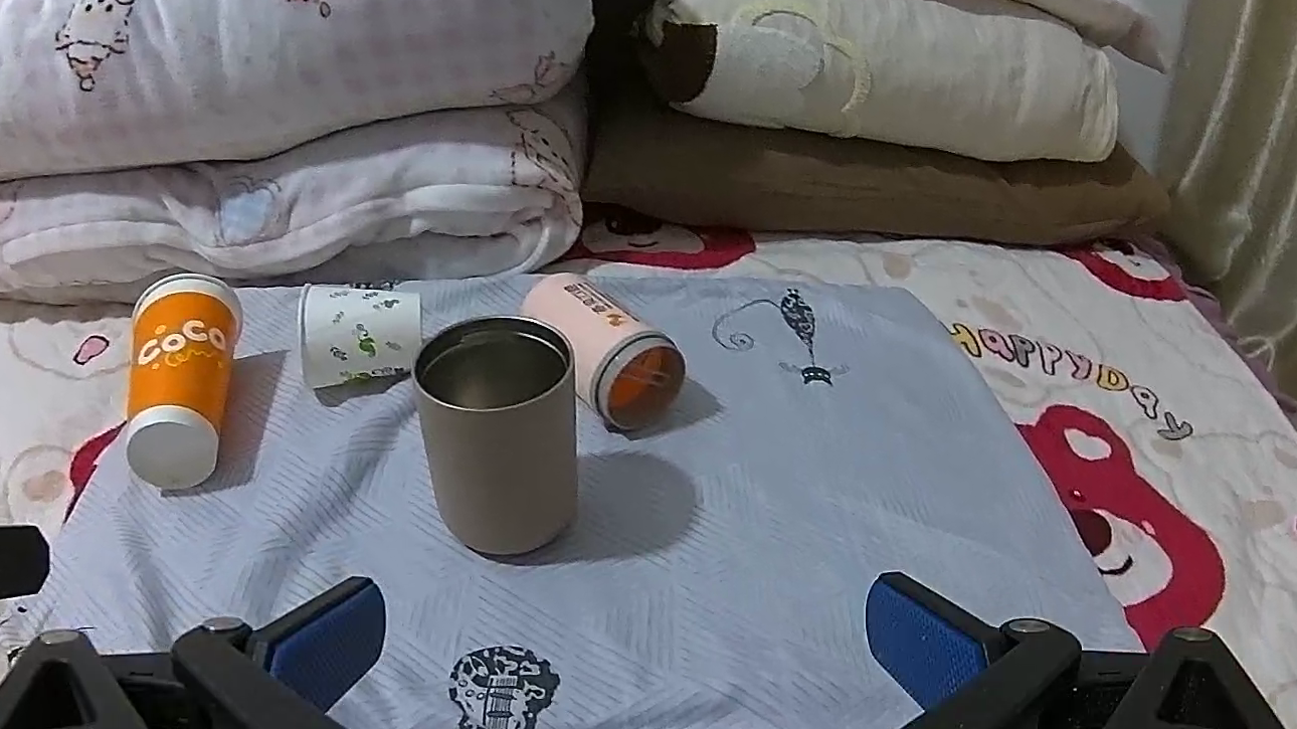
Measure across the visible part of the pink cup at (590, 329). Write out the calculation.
True size ≈ 11.8 cm
Edges: (545, 278), (665, 412)
Size in the image = √((665 − 545)² + (412 − 278)²) = 180 px
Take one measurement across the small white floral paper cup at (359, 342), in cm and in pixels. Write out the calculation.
True size ≈ 6.2 cm
Edges: (359, 289), (359, 383)
Size in the image = 383 − 289 = 94 px
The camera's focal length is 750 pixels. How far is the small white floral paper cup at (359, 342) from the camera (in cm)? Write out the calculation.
Depth = focal length × true size ÷ size in the image = 750 × 6.2 ÷ 94 = 49.5 cm
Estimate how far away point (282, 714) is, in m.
0.07
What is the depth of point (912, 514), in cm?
41.2
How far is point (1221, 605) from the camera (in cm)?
37.1
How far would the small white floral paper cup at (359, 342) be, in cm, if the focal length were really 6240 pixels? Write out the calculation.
Depth = focal length × true size ÷ size in the image = 6240 × 6.2 ÷ 94 = 411.6 cm
